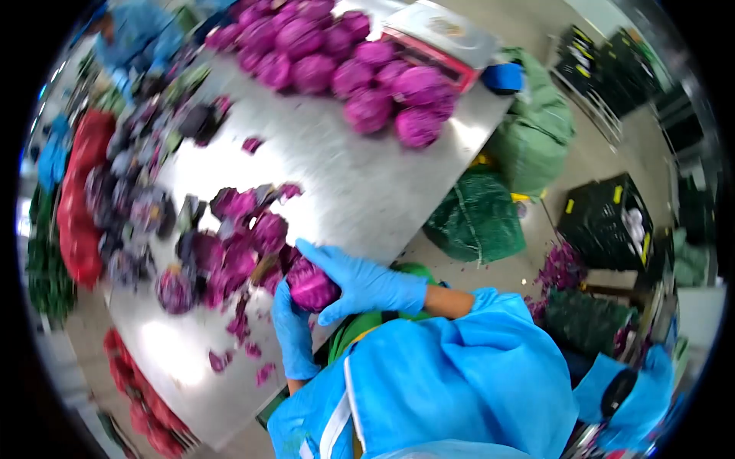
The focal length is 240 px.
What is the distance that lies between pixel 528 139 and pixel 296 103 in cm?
71.7

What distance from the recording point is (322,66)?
47.1 centimetres

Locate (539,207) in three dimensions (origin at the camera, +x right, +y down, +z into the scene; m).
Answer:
(1.127, -0.122, 1.317)

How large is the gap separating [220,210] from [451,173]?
549 millimetres

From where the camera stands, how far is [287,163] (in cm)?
52.5

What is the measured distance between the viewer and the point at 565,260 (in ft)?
4.211

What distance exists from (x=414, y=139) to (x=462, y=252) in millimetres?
683

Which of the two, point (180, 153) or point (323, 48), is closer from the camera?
point (323, 48)

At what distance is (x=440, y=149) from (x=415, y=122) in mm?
118

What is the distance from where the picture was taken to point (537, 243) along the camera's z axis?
1316mm

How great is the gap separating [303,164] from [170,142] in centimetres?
48.5

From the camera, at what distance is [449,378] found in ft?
0.588

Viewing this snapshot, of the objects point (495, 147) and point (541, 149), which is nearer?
point (541, 149)

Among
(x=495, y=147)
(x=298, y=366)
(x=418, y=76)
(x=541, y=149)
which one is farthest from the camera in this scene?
(x=495, y=147)

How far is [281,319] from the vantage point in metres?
0.308

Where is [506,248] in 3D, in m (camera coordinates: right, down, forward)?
(0.534, 0.095, 0.839)

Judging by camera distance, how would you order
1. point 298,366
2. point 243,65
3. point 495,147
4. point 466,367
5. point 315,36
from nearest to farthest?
point 466,367
point 298,366
point 315,36
point 243,65
point 495,147

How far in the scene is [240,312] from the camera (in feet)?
1.515

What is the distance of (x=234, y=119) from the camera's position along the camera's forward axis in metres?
0.535

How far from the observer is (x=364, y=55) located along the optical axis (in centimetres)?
46.7

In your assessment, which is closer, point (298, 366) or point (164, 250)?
point (298, 366)

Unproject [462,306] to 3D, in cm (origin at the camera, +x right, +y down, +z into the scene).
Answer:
(13.4, 12.4, 32.5)

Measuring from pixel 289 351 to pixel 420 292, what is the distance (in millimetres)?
216
